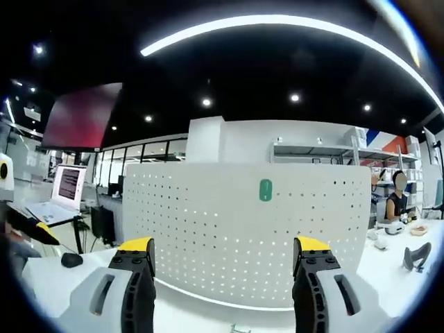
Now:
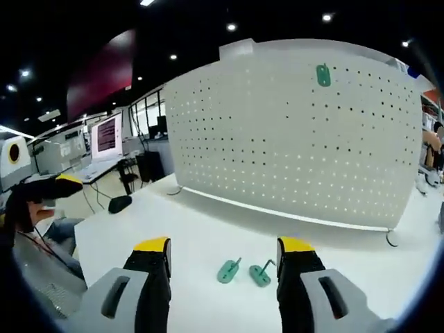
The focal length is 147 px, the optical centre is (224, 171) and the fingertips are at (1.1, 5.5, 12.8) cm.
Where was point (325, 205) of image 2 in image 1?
[274, 290]
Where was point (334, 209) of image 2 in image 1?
[283, 293]
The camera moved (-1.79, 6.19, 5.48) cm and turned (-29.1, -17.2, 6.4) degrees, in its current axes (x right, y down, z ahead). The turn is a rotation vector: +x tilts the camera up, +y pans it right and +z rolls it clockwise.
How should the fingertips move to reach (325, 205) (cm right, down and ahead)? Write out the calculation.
Match in image 1: (274, 290)
Lens distortion: too large to triangulate
Depth ≈ 25.8 cm
Right of the camera ≈ 22.1 cm
Down from the camera ≈ 7.4 cm
Offset = (right, down, depth) - fingertips = (22.1, 7.4, 25.8) - (1.1, 5.5, 12.8) = (21.0, 1.9, 13.0) cm
Would the fingertips close on that exact spot? no
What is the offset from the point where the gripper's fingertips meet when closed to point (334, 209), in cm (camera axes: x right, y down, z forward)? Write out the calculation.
Match in image 1: (283, 293)
Lens distortion: too large to triangulate
Depth ≈ 24.7 cm
Right of the camera ≈ 24.0 cm
Down from the camera ≈ 8.4 cm
Offset = (right, down, depth) - fingertips = (24.0, 8.4, 24.7) - (1.1, 5.5, 12.8) = (22.9, 2.9, 11.9) cm
Would the fingertips close on that exact spot? no
